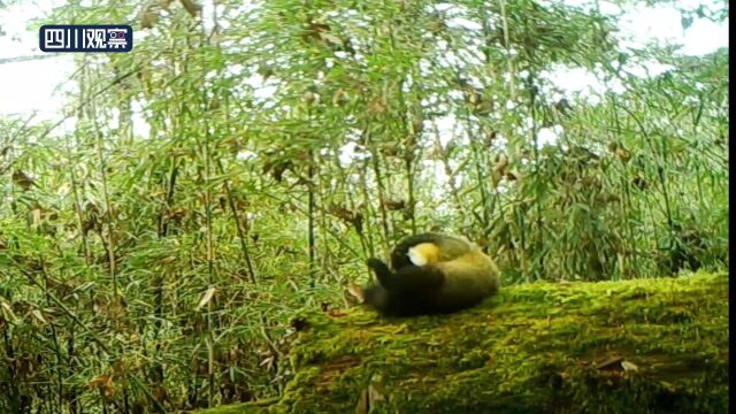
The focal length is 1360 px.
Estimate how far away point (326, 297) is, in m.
3.920
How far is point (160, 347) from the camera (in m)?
3.924
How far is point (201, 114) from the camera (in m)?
3.947
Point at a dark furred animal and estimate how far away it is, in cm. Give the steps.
Location: (431, 276)
Opposite edges: (363, 289), (497, 267)
Apparent size = √((497 - 363)² + (289 - 267)²) = 136 px
Actual size ≈ 38.0 cm
Depth = focal length × actual size / apparent size = 1360 × 38.0 / 136 = 380.0 cm
